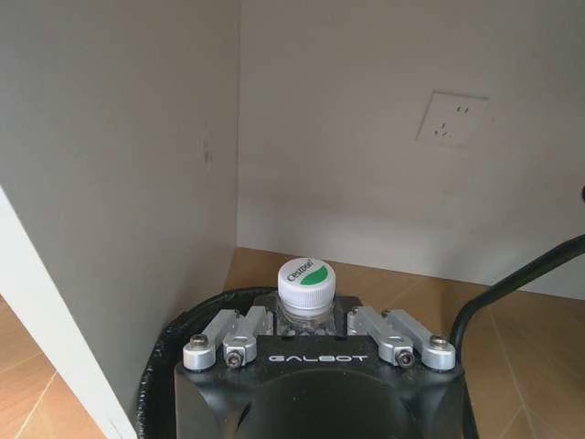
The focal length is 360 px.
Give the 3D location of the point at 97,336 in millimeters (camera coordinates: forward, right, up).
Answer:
(249, -133, -80)

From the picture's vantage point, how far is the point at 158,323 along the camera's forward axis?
1.224 feet

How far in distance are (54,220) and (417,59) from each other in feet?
1.710

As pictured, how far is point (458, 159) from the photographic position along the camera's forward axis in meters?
0.627

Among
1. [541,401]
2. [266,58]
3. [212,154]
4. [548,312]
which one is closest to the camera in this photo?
[212,154]

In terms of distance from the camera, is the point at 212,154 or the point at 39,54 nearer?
the point at 39,54

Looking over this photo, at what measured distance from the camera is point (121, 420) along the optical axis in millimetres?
330

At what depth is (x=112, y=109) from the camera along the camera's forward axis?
0.734 feet

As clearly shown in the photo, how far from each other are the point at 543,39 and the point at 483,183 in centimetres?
24.4

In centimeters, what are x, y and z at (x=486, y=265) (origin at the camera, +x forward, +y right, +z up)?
(79.3, 44.3, -9.7)

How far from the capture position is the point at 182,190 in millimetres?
388

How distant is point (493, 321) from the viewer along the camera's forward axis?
30.41 inches

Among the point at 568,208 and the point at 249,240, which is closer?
the point at 568,208

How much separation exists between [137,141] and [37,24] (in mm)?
114

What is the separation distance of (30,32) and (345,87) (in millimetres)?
484

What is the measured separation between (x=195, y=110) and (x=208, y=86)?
0.167 ft

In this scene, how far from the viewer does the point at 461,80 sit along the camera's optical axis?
1.760 feet

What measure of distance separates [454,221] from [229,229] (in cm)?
45.5

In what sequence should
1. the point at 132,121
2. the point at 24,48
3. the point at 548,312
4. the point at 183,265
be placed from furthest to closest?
the point at 548,312 > the point at 183,265 > the point at 132,121 > the point at 24,48

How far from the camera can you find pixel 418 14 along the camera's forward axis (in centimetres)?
48.6

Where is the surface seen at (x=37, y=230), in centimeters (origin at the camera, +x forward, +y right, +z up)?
(17.4, -12.2, -0.4)

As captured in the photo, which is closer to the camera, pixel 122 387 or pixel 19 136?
pixel 19 136

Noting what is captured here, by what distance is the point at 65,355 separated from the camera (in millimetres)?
249
